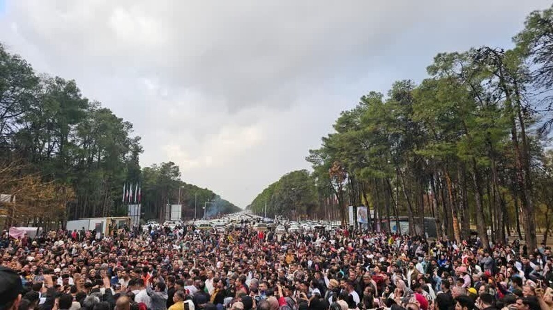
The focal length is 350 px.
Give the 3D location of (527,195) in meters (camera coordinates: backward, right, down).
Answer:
(-18.83, 13.45, 2.16)

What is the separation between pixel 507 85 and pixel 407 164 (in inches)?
554

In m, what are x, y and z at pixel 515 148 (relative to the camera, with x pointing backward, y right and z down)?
(-19.88, 13.55, -0.38)

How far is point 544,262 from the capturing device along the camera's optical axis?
14500 mm

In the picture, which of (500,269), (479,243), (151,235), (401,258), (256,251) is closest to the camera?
(500,269)

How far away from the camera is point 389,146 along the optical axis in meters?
32.7

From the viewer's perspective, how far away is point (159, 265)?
46.6 ft

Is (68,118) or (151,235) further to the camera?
(68,118)

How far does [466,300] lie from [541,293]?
2.78 m

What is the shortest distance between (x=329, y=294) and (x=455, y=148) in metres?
19.8

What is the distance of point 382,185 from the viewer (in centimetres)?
4794

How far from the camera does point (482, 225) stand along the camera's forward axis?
22.8 m

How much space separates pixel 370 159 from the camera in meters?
34.6

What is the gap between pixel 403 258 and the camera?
15906 mm

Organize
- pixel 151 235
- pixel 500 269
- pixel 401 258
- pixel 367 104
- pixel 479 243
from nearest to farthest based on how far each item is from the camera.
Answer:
pixel 500 269
pixel 401 258
pixel 479 243
pixel 151 235
pixel 367 104

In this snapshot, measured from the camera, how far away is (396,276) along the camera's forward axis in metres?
9.26

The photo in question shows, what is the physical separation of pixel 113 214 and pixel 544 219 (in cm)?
7111

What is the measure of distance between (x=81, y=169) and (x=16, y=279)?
4513 centimetres

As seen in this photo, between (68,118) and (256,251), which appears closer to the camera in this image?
(256,251)

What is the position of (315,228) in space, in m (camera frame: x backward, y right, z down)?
(-44.12, 4.89, 9.23)

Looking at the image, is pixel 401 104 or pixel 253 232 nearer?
pixel 401 104

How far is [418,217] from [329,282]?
36603mm

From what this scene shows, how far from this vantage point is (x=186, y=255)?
61.1 feet
